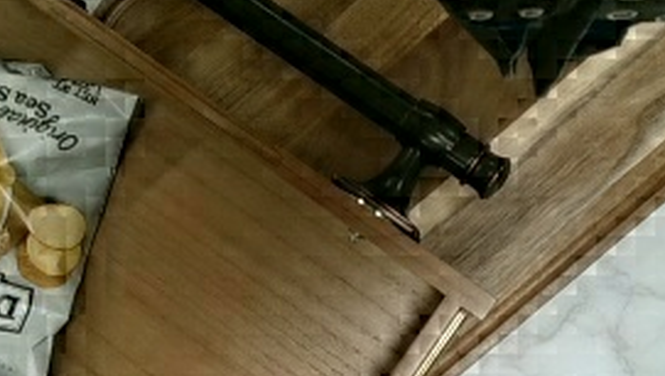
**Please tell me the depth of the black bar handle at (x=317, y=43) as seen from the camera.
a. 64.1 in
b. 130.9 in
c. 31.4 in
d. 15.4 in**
d

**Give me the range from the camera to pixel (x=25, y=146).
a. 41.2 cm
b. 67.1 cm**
a

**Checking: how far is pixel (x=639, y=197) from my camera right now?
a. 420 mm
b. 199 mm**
a

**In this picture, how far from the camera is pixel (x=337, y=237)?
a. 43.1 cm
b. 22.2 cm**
a

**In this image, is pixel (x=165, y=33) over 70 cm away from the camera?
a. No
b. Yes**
a

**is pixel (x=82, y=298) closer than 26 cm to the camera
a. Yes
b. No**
b

